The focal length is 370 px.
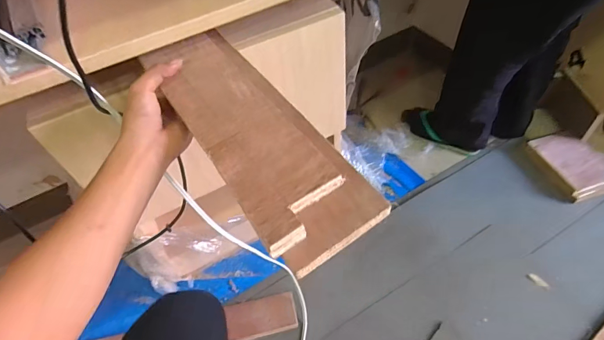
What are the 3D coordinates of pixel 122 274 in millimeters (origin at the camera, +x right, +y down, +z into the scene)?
(-430, 251, 894)

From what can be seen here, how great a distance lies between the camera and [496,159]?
40.23 inches

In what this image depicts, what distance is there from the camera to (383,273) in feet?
2.769

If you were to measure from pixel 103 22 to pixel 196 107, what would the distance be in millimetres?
183

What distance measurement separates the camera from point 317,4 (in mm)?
617

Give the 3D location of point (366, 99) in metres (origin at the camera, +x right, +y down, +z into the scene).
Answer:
(0.219, -0.239, 1.235)

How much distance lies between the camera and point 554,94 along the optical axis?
1.057 meters

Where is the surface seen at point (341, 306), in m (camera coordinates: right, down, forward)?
(0.090, 0.310, 0.826)

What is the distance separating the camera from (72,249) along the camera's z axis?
0.356m

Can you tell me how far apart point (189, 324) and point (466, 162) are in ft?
2.765

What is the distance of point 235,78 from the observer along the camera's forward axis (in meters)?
0.475

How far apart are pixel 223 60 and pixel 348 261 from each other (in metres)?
0.550

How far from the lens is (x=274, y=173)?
0.384 m

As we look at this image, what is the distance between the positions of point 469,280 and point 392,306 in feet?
0.644

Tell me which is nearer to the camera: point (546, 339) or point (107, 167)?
point (107, 167)

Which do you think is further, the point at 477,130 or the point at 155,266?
the point at 477,130

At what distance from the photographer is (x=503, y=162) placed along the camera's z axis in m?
1.015

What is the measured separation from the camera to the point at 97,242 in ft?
1.214

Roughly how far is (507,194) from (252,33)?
784 mm

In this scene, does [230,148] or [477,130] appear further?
[477,130]

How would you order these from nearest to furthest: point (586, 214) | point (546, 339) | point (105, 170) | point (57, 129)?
point (105, 170) → point (57, 129) → point (546, 339) → point (586, 214)

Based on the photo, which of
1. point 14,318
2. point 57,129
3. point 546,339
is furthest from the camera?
point 546,339

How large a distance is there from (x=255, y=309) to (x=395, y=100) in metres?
0.765
